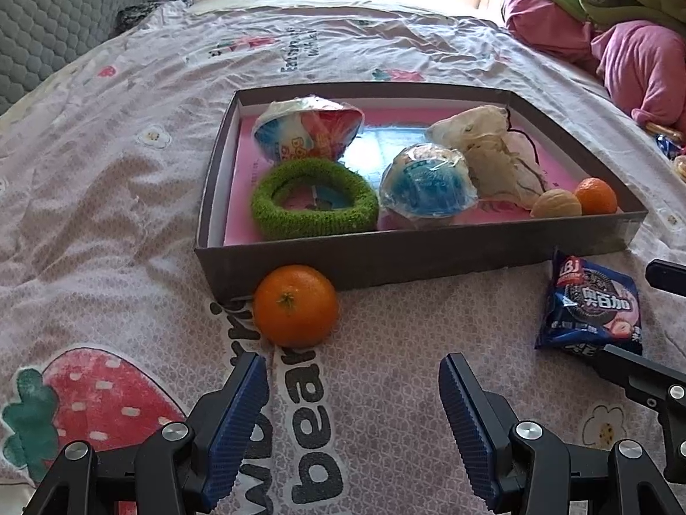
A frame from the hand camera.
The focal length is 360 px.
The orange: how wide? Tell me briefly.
Something like 39mm.

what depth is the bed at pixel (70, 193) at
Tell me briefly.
220mm, roughly.

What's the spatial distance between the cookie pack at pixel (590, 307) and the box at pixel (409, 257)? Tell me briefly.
Looks like 98mm.

